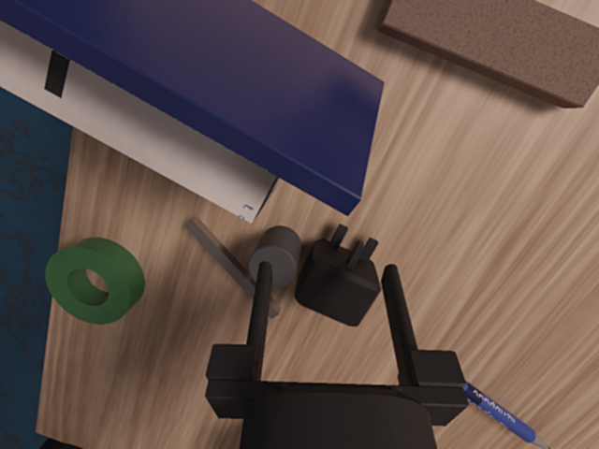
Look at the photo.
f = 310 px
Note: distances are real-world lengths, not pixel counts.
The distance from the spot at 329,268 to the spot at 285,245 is 3.0 cm.
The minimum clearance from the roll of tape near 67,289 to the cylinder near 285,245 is 9.8 cm.
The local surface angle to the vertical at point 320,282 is 89°.
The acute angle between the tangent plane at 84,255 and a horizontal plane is 0°.
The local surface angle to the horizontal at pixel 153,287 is 0°.
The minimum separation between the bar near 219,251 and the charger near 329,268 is 3.1 cm.
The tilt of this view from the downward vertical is 21°.
